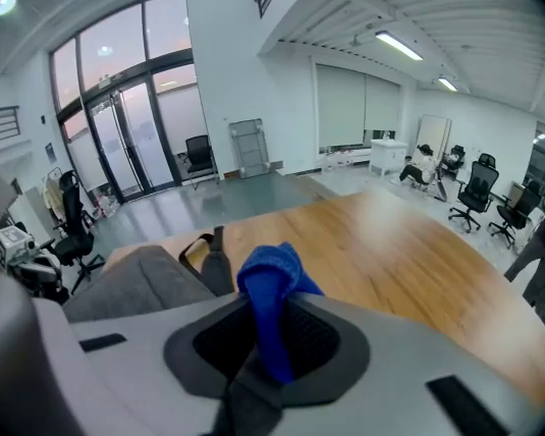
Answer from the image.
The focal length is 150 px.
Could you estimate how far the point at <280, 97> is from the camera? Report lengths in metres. Depth: 2.69 metres.
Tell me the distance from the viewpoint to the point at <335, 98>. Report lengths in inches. Somewhere near 123 inches.
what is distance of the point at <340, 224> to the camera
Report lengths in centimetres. Around 40 centimetres.
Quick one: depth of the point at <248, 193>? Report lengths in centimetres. About 258 centimetres.
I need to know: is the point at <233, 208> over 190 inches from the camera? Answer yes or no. no
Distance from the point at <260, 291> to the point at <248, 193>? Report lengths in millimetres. The distance is about 2558 millimetres.
